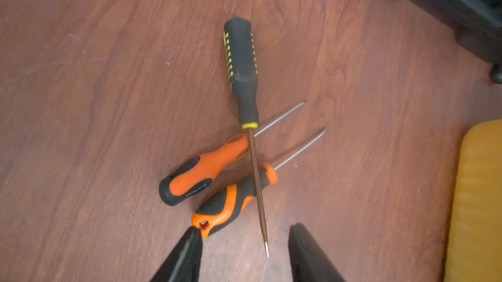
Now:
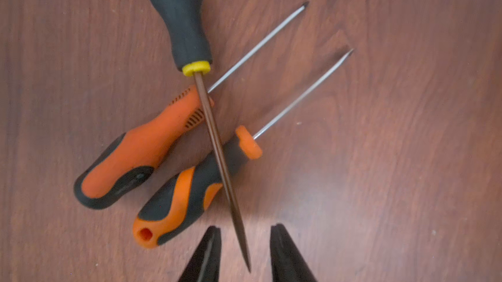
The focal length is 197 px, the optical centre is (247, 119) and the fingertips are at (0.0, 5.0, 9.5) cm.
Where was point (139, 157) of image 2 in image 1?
[208, 172]
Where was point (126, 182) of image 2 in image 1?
[196, 188]
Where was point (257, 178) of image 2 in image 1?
[269, 199]
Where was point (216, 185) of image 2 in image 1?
[250, 197]
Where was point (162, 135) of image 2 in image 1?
[223, 161]
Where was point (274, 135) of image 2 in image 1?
[282, 171]
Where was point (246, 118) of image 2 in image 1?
[266, 158]
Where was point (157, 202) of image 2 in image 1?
[213, 204]
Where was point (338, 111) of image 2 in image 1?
[318, 162]
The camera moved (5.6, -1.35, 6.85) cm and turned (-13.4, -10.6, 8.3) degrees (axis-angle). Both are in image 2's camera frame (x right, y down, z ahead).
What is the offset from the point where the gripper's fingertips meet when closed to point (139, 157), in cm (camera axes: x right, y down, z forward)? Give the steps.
Match in image 1: (208, 172)
Lens distortion: small
Corrected for the turn = (208, 172) rotated by (13.4, 10.6, -8.3) degrees = (250, 126)
Shift in x = 250 - 139 = 111 px
Pixels from centre = 250 - 247 = 3 px
Depth = (focal length · move right - pixels from centre · move ahead) / shift = (197 · 5.6 - 3 · 6.85) / 111 = (1103.2 - 20.55) / 111 = 1082.65 / 111 = 9.8 cm
Right of the camera = (x - centre x) · depth / focal length = (139 - 247) · 9.8 / 197 = -5.4 cm
Down from the camera = (y - centre y) · depth / focal length = (157 - 119) · 9.8 / 197 = 1.9 cm
Offset = (right, down, depth) - fingertips = (-5.4, 1.9, 9.8) - (0.0, 5.0, 9.5) = (-5.4, -3.1, 0.3) cm
Is that point where the fingertips would close? no
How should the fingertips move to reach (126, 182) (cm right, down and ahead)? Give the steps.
Match in image 1: (196, 188)
Lens distortion: small
Corrected for the turn = (196, 188) rotated by (13.4, 10.6, -8.3) degrees = (242, 142)
Shift in x = 242 - 126 = 116 px
Pixels from centre = 242 - 247 = -5 px
Depth = (focal length · move right - pixels from centre · move ahead) / shift = (197 · 5.6 - (-5) · 6.85) / 116 = (1103.2 - (-34.25)) / 116 = 1137.45 / 116 = 9.8 cm
Right of the camera ≈ -6.0 cm
Down from the camera ≈ 2.9 cm
Offset = (right, down, depth) - fingertips = (-6.0, 2.9, 9.8) - (0.0, 5.0, 9.5) = (-6.0, -2.1, 0.3) cm
Is that point where the fingertips would close? no
